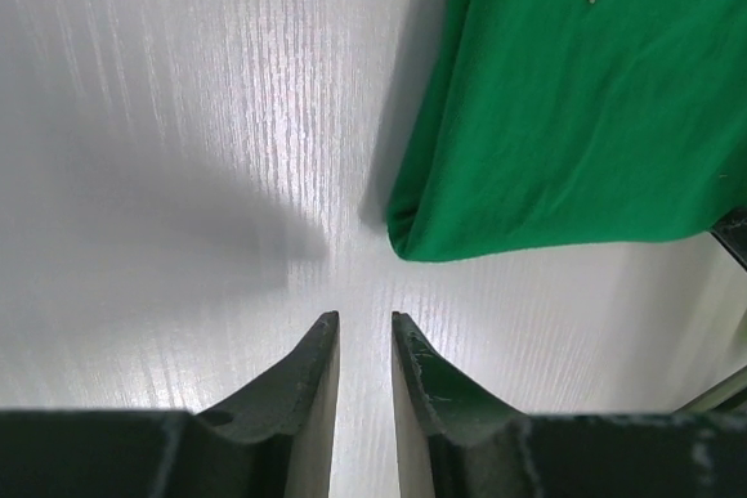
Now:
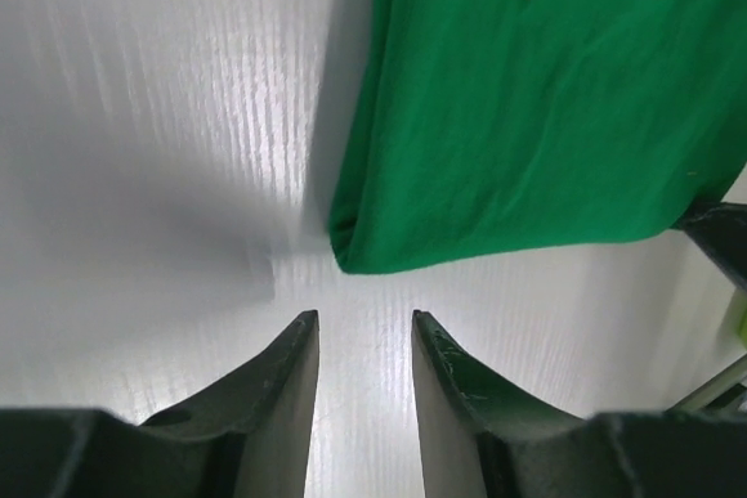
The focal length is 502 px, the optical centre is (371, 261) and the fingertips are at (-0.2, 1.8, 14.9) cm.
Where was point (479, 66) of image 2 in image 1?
[541, 67]
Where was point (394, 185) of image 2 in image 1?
[455, 178]
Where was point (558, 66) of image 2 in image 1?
[612, 69]
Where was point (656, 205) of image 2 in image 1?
[693, 207]
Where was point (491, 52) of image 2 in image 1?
[552, 54]
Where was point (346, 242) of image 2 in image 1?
[405, 230]
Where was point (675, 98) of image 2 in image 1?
[718, 104]
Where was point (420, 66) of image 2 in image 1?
[489, 65]
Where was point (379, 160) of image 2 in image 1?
[443, 153]
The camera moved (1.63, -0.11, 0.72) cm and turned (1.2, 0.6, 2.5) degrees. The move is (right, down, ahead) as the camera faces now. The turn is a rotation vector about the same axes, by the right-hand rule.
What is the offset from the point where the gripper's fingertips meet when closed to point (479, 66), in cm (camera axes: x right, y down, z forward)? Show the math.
In image 1: (541, 67)
Lens distortion: small
Without the rotation = (541, 67) rotated by (-1.2, -0.6, -2.5) degrees = (526, 73)
Parallax in x = 526 − 479 = 47 px
Pixels from centre = 526 − 371 = 155 px
Depth = (focal length × move right − pixels from centre × move ahead) ÷ parallax = (502 × 1.63 − 155 × 0.72) ÷ 47 = (818.26 − 111.6) ÷ 47 = 706.66 ÷ 47 = 15.0 cm
Right of the camera = (x − centre x) × depth ÷ focal length = (479 − 371) × 15.0 ÷ 502 = 3.2 cm
Down from the camera = (y − centre y) × depth ÷ focal length = (66 − 261) × 15.0 ÷ 502 = -5.8 cm
Offset = (right, down, depth) − fingertips = (3.2, -5.8, 15.0) − (-0.2, 1.8, 14.9) = (3.4, -7.6, 0.1) cm
Would closing now pinch that exact spot? no
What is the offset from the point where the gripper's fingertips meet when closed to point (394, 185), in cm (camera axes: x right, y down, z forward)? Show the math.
In image 1: (455, 178)
Lens distortion: small
Without the rotation = (455, 178) rotated by (-1.2, -0.6, -2.5) degrees = (446, 185)
Parallax in x = 446 − 394 = 52 px
Pixels from centre = 446 − 371 = 75 px
Depth = (focal length × move right − pixels from centre × move ahead) ÷ parallax = (502 × 1.63 − 75 × 0.72) ÷ 52 = (818.26 − 54) ÷ 52 = 764.26 ÷ 52 = 14.7 cm
Right of the camera = (x − centre x) × depth ÷ focal length = (394 − 371) × 14.7 ÷ 502 = 0.7 cm
Down from the camera = (y − centre y) × depth ÷ focal length = (185 − 261) × 14.7 ÷ 502 = -2.2 cm
Offset = (right, down, depth) − fingertips = (0.7, -2.2, 14.7) − (-0.2, 1.8, 14.9) = (0.9, -4.0, -0.2) cm
Would closing now pinch that exact spot? no
